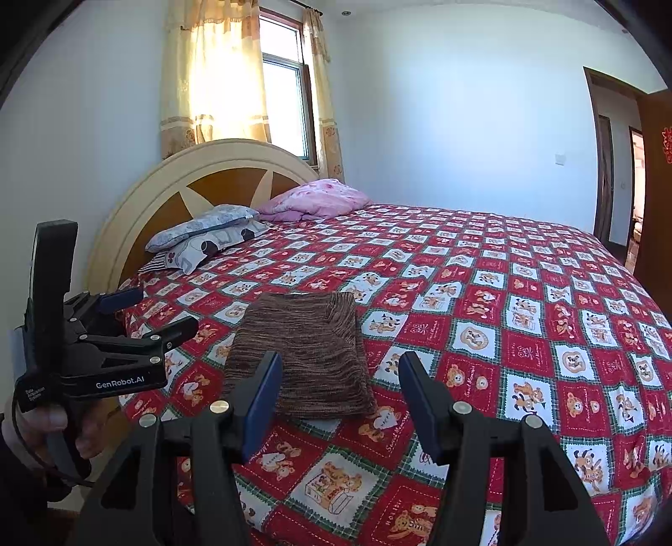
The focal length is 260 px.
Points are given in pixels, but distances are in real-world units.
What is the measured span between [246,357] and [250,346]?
2.5 cm

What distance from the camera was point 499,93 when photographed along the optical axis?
145.6 centimetres

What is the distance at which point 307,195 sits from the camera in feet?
4.614

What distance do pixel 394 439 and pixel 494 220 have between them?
4.064ft

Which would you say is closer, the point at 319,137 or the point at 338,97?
the point at 319,137

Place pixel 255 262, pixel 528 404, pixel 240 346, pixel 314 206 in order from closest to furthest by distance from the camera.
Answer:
pixel 528 404 → pixel 240 346 → pixel 255 262 → pixel 314 206

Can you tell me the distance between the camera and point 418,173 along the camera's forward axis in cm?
219.8

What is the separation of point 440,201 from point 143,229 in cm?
232.2

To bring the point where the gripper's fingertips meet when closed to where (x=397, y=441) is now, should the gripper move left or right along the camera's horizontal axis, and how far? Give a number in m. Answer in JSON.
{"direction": "right", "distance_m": 0.062}

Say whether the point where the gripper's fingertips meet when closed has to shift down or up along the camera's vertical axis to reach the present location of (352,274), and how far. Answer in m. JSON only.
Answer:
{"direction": "up", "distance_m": 0.070}

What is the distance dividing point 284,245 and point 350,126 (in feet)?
6.861

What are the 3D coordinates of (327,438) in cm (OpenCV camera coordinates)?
(-1.4, 16.9, 25.6)

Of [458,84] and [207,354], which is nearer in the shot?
[207,354]

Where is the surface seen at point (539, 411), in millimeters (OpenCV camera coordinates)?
(251, 155, 224)

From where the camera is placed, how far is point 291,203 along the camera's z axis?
1.397m

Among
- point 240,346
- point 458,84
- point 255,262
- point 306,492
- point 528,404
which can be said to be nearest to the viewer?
point 306,492

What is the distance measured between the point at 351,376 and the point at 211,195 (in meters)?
1.299

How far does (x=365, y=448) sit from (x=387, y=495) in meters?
0.063

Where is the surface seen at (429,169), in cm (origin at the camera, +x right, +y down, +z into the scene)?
(83.5, -110.6, 212.9)

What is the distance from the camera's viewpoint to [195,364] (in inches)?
14.58

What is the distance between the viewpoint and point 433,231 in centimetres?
96.8

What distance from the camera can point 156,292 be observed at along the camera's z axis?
0.672 m

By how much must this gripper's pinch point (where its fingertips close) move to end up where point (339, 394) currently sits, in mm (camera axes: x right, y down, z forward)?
(-1, 96, 174)

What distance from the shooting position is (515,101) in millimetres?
1414

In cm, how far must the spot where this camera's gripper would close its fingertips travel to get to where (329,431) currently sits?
18.6

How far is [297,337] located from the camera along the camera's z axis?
15.55 inches

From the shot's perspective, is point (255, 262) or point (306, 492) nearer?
point (306, 492)
